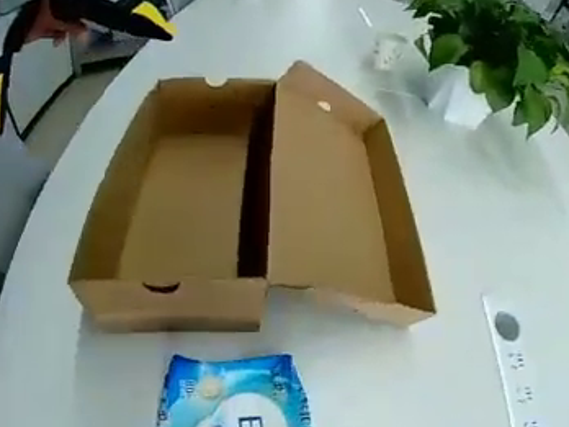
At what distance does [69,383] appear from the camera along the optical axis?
0.803ft

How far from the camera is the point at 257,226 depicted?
31.8 cm

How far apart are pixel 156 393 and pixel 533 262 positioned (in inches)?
20.12

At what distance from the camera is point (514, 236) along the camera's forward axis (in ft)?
1.431

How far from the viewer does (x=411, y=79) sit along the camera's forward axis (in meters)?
0.717

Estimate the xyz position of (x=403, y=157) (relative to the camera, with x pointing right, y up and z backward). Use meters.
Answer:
(0.173, 0.090, -0.500)

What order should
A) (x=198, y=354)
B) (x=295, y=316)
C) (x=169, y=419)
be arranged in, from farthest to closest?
(x=295, y=316), (x=198, y=354), (x=169, y=419)

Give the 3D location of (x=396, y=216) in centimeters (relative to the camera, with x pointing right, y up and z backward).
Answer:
(12.2, -0.1, -36.8)

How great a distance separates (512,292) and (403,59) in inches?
26.11

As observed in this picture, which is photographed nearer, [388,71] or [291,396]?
[291,396]

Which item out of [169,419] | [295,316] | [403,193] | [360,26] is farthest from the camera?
[360,26]

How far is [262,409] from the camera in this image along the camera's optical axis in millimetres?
222

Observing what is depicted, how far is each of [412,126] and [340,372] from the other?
0.450 m

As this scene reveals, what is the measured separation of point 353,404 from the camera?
261 mm

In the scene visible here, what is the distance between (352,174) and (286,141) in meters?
0.101

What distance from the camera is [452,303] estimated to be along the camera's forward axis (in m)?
0.343

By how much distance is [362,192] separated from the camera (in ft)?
1.303

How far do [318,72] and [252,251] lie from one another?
24.5 centimetres

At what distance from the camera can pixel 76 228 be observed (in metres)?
0.354

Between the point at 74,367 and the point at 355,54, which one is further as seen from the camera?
the point at 355,54

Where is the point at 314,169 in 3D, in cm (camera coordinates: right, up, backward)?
(3.0, 4.6, -35.4)

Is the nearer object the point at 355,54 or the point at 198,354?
the point at 198,354

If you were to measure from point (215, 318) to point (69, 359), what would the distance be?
0.155 metres
